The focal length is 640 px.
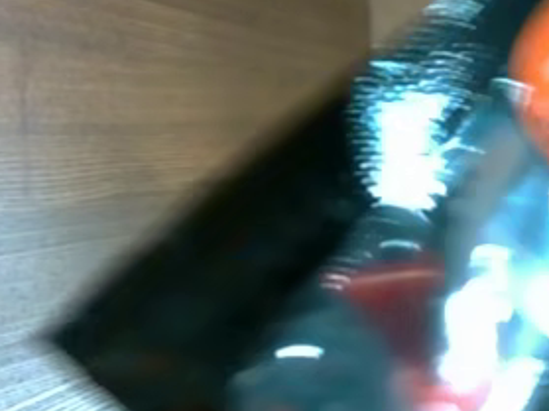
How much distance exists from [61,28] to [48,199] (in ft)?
0.36

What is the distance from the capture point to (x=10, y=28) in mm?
414

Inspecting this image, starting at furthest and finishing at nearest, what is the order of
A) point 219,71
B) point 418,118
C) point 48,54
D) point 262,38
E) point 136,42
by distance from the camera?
point 262,38
point 219,71
point 136,42
point 48,54
point 418,118

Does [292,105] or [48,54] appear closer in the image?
[48,54]

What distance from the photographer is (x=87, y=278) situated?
1.508 ft

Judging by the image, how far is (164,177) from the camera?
0.52 m

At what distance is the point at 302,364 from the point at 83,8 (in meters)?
0.42

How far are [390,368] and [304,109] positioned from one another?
0.60 metres

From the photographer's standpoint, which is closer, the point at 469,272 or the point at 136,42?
the point at 469,272

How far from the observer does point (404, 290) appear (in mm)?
86

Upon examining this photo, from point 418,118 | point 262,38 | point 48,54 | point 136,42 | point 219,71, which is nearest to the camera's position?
point 418,118

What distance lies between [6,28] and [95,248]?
14.8 cm

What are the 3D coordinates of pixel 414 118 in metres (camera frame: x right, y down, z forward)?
(0.018, -0.011, 0.082)

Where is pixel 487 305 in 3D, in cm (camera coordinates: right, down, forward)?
(3.1, 1.5, 9.1)

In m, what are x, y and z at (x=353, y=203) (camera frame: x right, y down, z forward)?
(0.011, 0.000, 0.084)

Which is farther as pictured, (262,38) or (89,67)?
(262,38)

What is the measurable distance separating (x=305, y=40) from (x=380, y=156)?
0.61 metres

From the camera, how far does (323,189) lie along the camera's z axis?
8.4cm

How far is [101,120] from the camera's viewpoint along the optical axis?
467 millimetres

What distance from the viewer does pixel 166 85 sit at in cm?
51.5

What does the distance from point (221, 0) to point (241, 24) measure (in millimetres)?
30

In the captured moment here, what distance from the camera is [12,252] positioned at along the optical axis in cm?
41.7

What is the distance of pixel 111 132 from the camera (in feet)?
1.56
